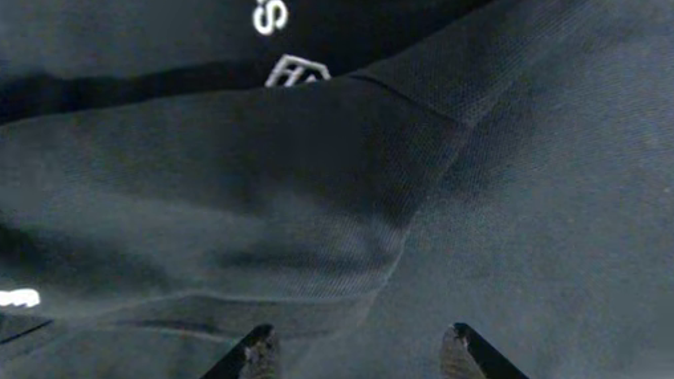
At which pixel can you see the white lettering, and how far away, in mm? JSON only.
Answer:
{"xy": [273, 15], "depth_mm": 131}

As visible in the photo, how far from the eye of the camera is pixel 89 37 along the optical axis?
14.6 cm

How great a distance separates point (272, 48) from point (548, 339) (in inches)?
5.16

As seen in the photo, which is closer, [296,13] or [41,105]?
[296,13]

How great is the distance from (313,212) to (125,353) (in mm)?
95

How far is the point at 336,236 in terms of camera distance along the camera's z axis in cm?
11.8

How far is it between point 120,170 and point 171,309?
5.1 centimetres

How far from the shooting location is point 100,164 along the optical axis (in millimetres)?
126

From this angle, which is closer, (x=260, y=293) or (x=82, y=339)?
(x=260, y=293)

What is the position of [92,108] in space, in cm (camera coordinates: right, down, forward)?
(-8.4, -2.8, 15.3)

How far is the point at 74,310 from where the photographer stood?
5.34 inches

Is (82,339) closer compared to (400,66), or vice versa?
(400,66)

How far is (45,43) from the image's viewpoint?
15.0cm

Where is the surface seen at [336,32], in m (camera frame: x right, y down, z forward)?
(0.000, -0.047, 0.128)

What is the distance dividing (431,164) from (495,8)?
1.71 inches

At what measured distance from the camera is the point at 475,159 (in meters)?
0.129

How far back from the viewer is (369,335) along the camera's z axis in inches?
5.89

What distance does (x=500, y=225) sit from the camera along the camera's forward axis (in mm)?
133
